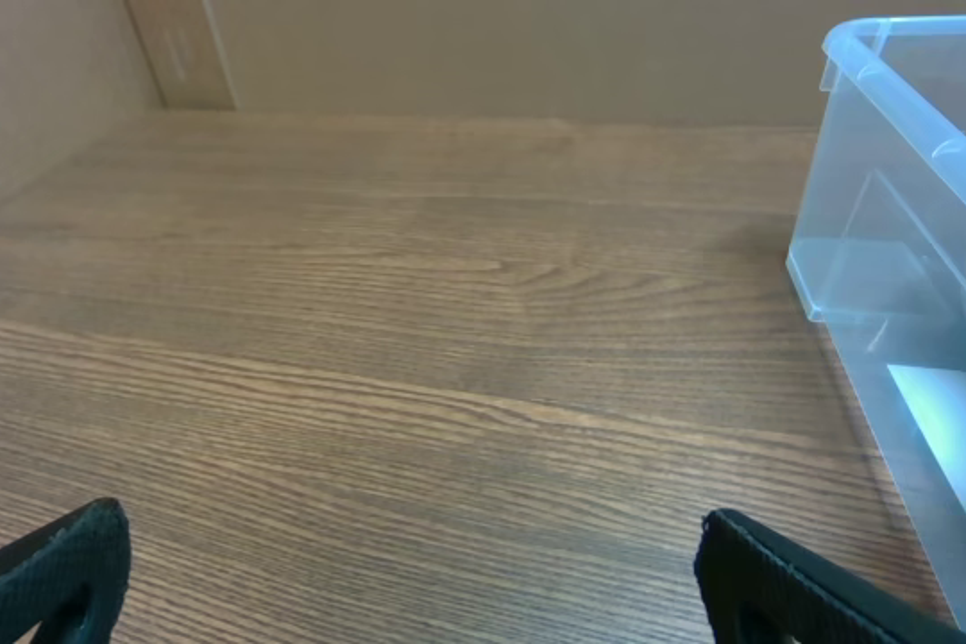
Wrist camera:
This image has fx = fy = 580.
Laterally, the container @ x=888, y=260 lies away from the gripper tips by eight inches to the right.
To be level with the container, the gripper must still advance seven inches.
